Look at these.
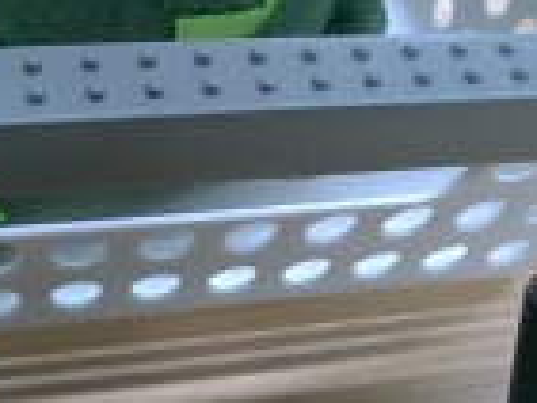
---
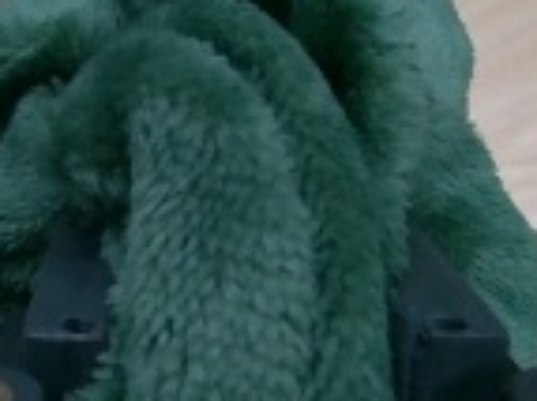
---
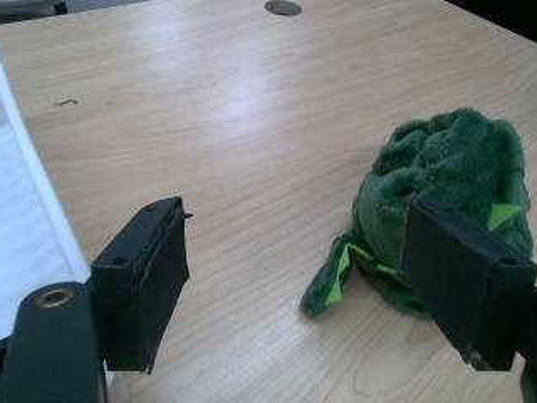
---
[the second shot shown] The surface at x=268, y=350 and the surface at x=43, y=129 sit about 3.8 centimetres from each other.
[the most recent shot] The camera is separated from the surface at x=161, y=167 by 26.6 centimetres.
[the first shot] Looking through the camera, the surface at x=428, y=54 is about 10.5 centimetres away.
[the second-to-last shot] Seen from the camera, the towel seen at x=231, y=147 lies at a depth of 7.3 centimetres.
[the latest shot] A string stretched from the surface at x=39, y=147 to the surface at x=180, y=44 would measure 18.9 centimetres.
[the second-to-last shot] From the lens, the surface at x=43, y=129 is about 9.0 centimetres away.
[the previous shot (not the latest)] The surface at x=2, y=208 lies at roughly 9.3 centimetres from the camera.
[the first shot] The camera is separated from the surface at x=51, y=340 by 15.4 centimetres.
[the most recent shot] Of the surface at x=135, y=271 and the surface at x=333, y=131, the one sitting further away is the surface at x=333, y=131.
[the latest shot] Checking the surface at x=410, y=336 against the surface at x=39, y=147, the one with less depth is the surface at x=410, y=336.
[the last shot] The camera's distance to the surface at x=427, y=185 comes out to 16.2 centimetres.
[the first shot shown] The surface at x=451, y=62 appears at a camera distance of 10.5 centimetres.
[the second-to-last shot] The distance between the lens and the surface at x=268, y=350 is 7.0 centimetres.
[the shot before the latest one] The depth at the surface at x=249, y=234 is 7.2 centimetres.
